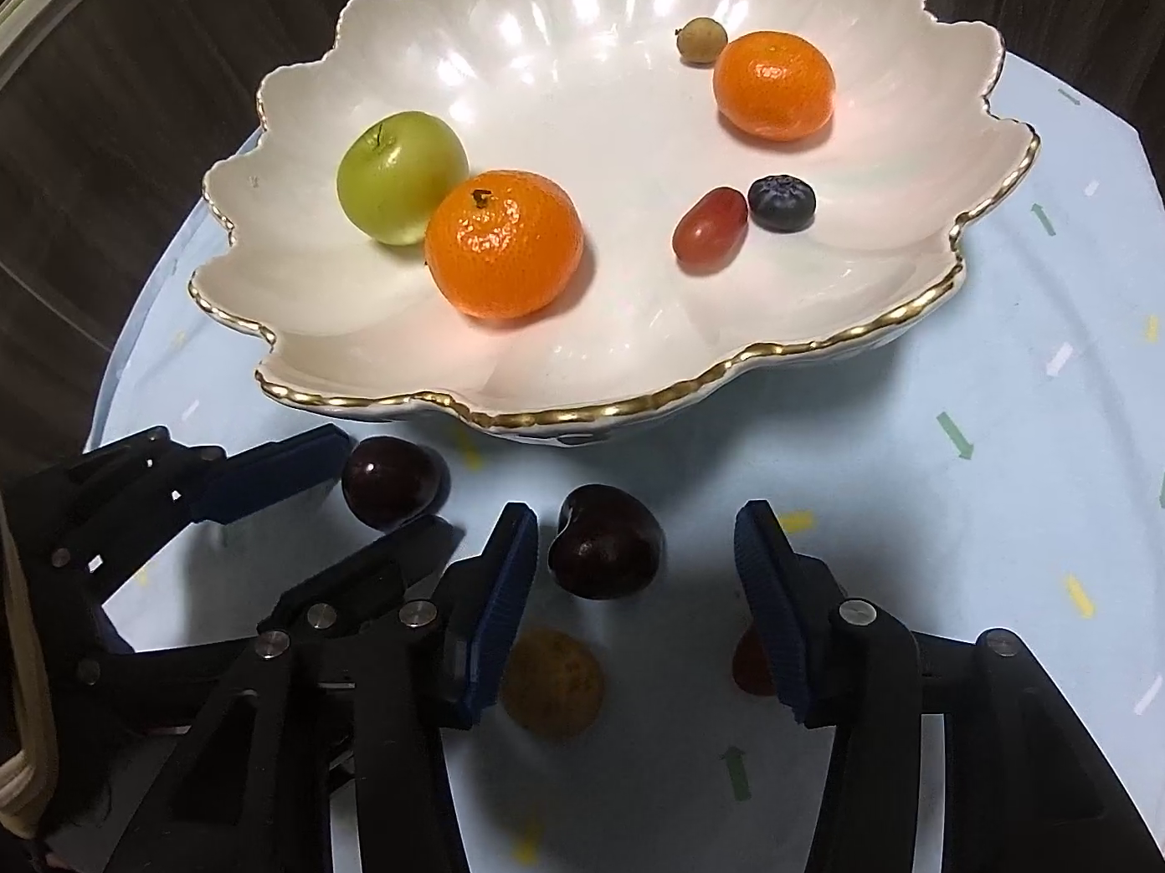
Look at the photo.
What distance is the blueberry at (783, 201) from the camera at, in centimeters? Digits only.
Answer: 15.0
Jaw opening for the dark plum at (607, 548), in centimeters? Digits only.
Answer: 2.5
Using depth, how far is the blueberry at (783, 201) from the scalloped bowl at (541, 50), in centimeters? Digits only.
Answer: 16.3
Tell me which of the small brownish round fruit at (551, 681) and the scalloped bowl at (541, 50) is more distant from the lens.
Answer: scalloped bowl
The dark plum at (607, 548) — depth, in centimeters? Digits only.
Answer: 11.2
